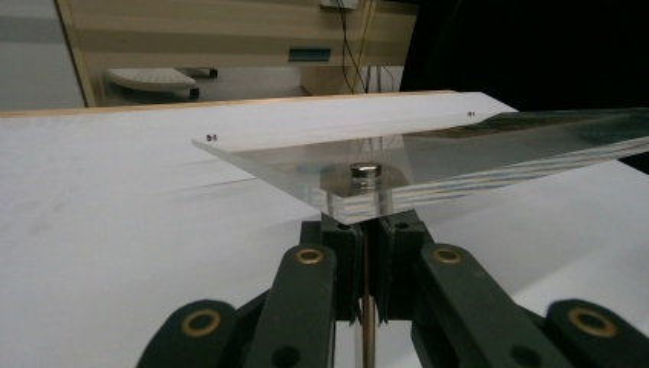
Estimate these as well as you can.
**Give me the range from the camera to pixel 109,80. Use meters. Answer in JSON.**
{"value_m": 1.707}

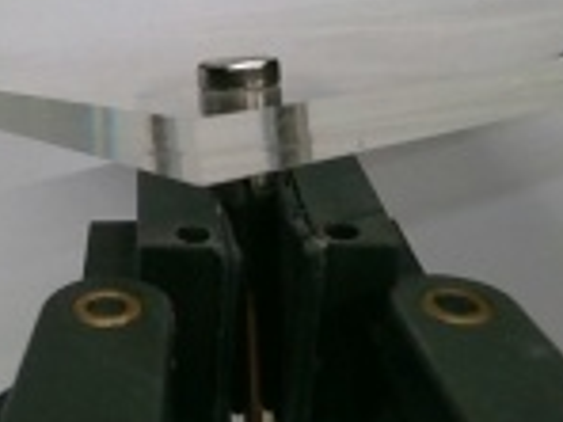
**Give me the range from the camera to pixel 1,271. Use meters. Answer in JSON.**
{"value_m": 0.224}

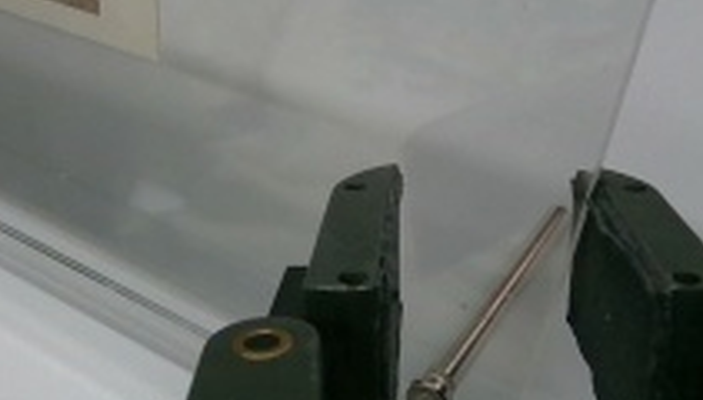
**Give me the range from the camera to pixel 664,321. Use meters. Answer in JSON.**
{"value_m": 0.073}

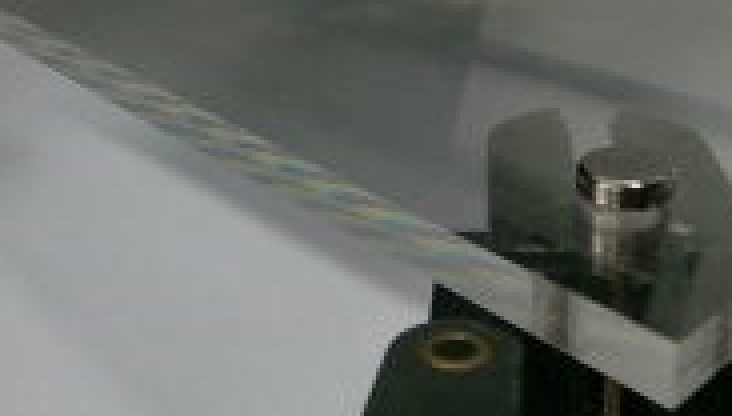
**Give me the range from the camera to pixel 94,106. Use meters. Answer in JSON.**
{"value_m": 0.322}

